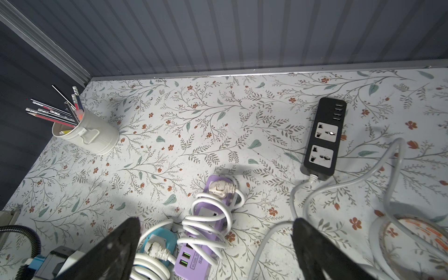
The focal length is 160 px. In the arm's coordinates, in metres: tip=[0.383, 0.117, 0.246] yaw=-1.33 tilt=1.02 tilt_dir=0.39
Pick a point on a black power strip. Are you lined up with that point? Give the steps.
Black power strip: pixel (324, 136)
Where the gripper would land if lowered straight down: (248, 235)
Gap right in the picture ≈ 0.165 m
Gap up in the picture ≈ 0.154 m
Picture right, in the arm's axes = (cos(yaw), sin(yaw)) = (cos(-1.33), sin(-1.33)) = (0.238, -0.971)
Picture up, in the arm's axes = (-sin(yaw), cos(yaw)) = (0.971, 0.238)
Move = gap right × picture right + gap up × picture up = 0.165 × (0.238, -0.971) + 0.154 × (0.971, 0.238) = (0.189, -0.124) m
Goal = tip + move = (0.383, 0.117) + (0.189, -0.124) = (0.572, -0.007) m
Distance to move = √(0.189² + (-0.124)²) = 0.226 m
Lined up (within 0.02 m)? 0.226 ≥ 0.02, so no
